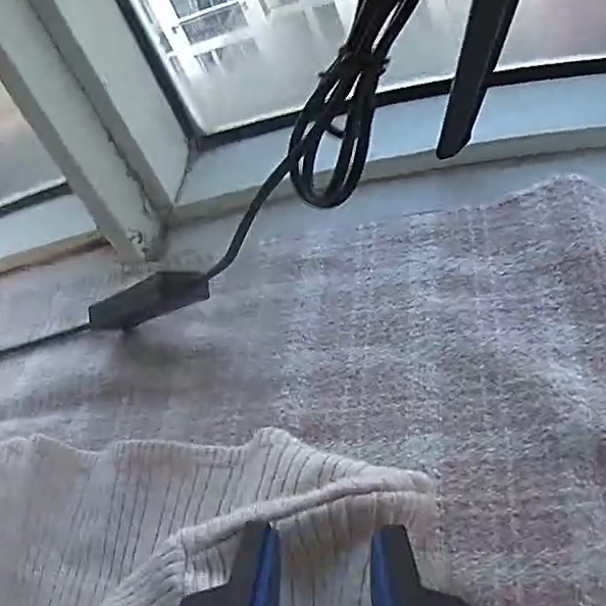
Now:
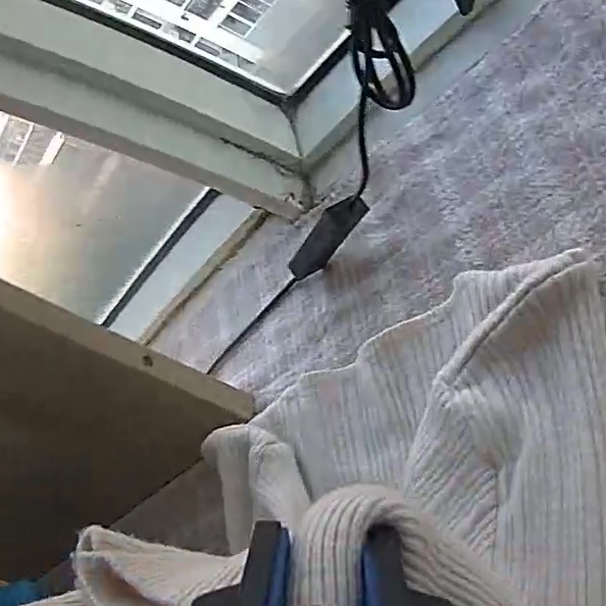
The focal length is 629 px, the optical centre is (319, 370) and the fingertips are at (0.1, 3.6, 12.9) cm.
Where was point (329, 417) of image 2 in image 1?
[39, 499]
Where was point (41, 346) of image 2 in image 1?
out of view
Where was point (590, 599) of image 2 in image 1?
out of view
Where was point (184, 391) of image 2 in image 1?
out of view
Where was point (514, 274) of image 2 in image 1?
[332, 466]
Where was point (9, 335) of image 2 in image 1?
out of view
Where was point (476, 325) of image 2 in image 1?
[257, 502]
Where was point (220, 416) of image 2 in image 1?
out of view
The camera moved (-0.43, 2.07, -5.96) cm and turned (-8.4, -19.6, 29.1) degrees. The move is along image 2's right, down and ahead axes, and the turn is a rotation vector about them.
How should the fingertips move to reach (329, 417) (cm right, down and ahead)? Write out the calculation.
In image 1: (39, 499)
Lens distortion: too large to triangulate
Depth ~ 30.1 cm
Right of the camera = (x - centre x) * depth / focal length = (329 - 319) * 30.1 / 629 = 0.5 cm
Down from the camera = (y - centre y) * depth / focal length = (417 - 370) * 30.1 / 629 = 2.2 cm
Offset = (right, down, depth) - fingertips = (0.5, 2.2, 30.1) - (0.1, 3.6, 12.9) = (0.4, -1.4, 17.2) cm
Between the fingers? no
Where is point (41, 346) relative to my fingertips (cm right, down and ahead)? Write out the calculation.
In image 1: out of view, so can't triangulate
Depth ~ 31.7 cm
Right of the camera ~ -15.1 cm
Down from the camera ~ -1.3 cm
Offset = (right, down, depth) - fingertips = (-15.1, -1.3, 31.7) - (0.1, 3.6, 12.9) = (-15.2, -4.9, 18.8) cm
Between the fingers? no
